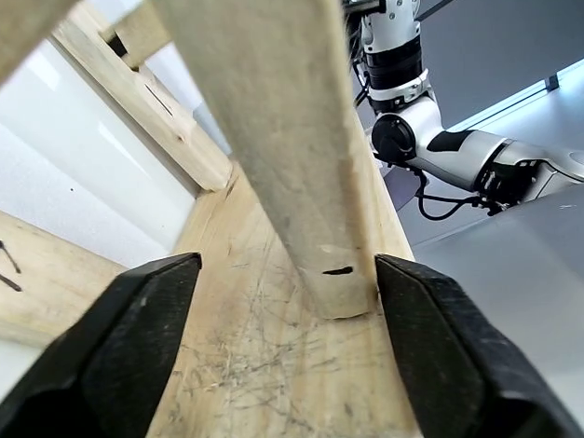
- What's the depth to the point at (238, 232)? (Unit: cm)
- Maybe 17.7 centimetres.
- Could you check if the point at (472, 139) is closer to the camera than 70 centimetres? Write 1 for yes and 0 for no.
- 1
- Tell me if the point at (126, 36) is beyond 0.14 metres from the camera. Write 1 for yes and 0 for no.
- 1
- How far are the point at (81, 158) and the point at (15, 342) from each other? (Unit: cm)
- The distance is about 11.0 centimetres.
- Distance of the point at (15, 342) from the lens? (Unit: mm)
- 107 millimetres from the camera.
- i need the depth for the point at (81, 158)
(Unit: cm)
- I'd estimate 17.6 centimetres.
